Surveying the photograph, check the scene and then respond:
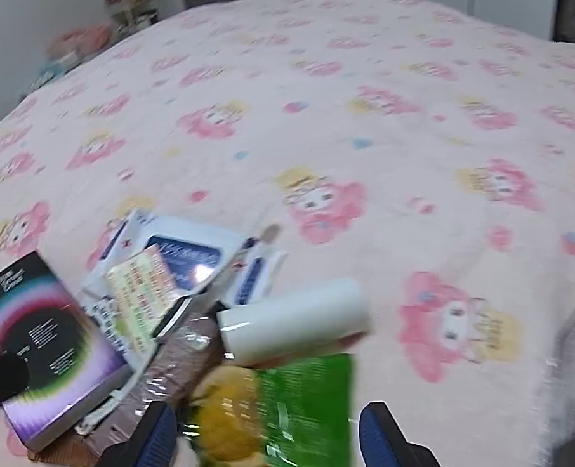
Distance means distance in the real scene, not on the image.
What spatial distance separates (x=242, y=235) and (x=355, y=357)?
14.1 centimetres

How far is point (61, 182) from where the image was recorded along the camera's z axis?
0.440 m

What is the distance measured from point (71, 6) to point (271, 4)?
58.15 inches

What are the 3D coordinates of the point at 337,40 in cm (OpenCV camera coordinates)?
(10.3, -39.4, 71.9)

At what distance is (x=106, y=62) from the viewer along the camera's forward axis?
821 mm

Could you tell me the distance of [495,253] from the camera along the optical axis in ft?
1.008

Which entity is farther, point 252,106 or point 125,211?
point 252,106

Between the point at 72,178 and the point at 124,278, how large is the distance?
21.7 cm

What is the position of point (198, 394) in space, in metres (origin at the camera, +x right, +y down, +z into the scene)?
(-0.058, 0.104, 0.235)

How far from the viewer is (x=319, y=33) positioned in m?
0.755

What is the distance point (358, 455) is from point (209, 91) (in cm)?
52.9

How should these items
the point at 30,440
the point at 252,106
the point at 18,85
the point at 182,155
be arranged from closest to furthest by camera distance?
the point at 30,440
the point at 182,155
the point at 252,106
the point at 18,85

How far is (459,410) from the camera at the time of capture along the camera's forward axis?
8.56 inches

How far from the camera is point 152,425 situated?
0.093 meters

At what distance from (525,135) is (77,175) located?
58.6 centimetres

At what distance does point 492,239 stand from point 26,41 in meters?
2.229

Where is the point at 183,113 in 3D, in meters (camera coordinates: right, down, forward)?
(-0.143, -0.173, 0.523)

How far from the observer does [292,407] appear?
212 millimetres

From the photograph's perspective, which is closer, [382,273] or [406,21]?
[382,273]

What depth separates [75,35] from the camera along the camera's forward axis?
167.2cm

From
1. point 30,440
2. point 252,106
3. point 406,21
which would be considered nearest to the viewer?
point 30,440

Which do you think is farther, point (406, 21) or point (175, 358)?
point (406, 21)

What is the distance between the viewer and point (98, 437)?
0.213 m
